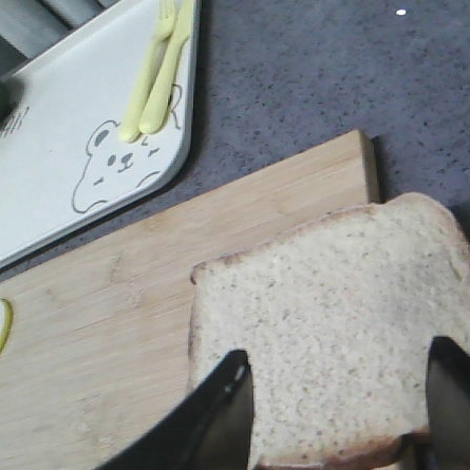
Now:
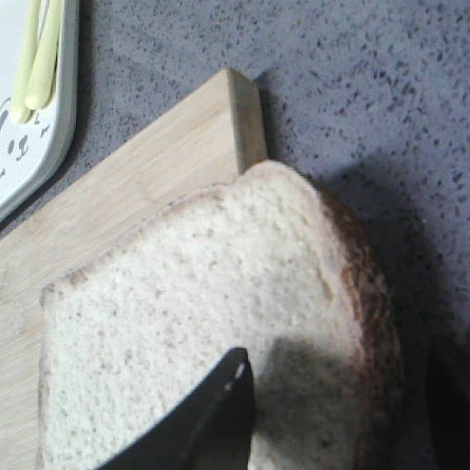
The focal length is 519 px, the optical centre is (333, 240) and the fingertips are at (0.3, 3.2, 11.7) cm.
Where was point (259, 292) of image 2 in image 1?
[404, 273]
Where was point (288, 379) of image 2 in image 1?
[428, 326]
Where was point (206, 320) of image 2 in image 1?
[359, 290]
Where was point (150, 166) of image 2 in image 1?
[284, 189]
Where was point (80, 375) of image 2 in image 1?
[236, 328]
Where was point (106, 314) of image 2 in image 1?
[263, 285]
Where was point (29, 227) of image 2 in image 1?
[148, 225]
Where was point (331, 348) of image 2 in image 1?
[461, 307]
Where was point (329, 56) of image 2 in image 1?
[433, 133]
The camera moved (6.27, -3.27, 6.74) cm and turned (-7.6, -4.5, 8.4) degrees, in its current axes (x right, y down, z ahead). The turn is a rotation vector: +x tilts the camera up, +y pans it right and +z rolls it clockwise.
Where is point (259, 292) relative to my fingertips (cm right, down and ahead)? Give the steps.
In image 1: (404, 273)
Lens distortion: small
Corrected for the turn = (404, 273) rotated by (7.6, 4.5, -8.4) degrees = (445, 190)
Shift in x = 445 - 259 = 186 px
Pixels from centre = 445 - 333 = 112 px
Depth = (focal length * move right - pixels from centre * move ahead) / shift = (519 * 6.27 - 112 * 6.74) / 186 = (3254.13 - 754.88) / 186 = 2499.25 / 186 = 13.4 cm
Right of the camera = (x - centre x) * depth / focal length = (259 - 333) * 13.4 / 519 = -1.9 cm
Down from the camera = (y - centre y) * depth / focal length = (292 - 240) * 13.4 / 519 = 1.3 cm
Offset = (right, down, depth) - fingertips = (-1.9, 1.3, 13.4) - (0.3, 3.2, 11.7) = (-2.2, -1.9, 1.7) cm
Would the fingertips close on that exact spot? no
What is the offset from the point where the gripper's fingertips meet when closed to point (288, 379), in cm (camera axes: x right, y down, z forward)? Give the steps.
In image 1: (428, 326)
Lens distortion: small
Corrected for the turn = (428, 326) rotated by (7.6, 4.5, -8.4) degrees = (476, 240)
Shift in x = 476 - 288 = 188 px
Pixels from centre = 476 - 333 = 143 px
Depth = (focal length * move right - pixels from centre * move ahead) / shift = (519 * 6.27 - 143 * 6.74) / 188 = (3254.13 - 963.82) / 188 = 2290.31 / 188 = 12.2 cm
Right of the camera = (x - centre x) * depth / focal length = (288 - 333) * 12.2 / 519 = -1.1 cm
Down from the camera = (y - centre y) * depth / focal length = (379 - 240) * 12.2 / 519 = 3.3 cm
Offset = (right, down, depth) - fingertips = (-1.1, 3.3, 12.2) - (0.3, 3.2, 11.7) = (-1.4, 0.1, 0.5) cm
Would the fingertips close on that exact spot? yes
